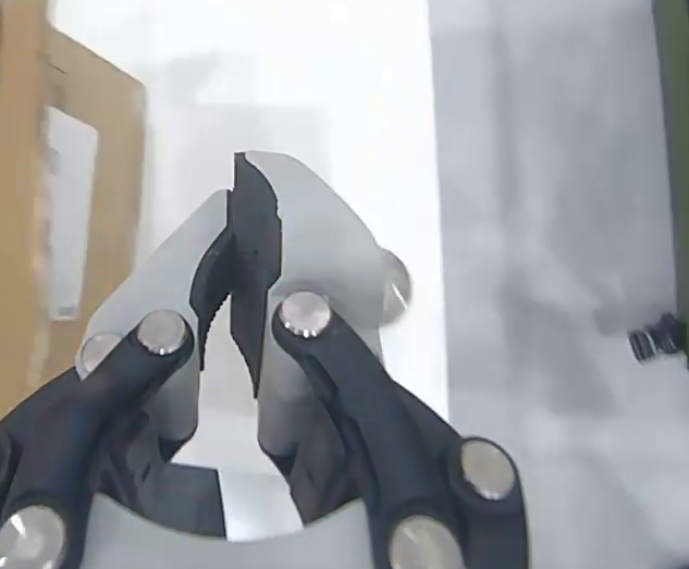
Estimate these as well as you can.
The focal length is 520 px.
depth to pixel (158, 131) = 38 cm
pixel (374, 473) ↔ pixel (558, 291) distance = 95 cm
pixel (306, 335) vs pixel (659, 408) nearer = Pixel (306, 335)
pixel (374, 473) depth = 7 cm
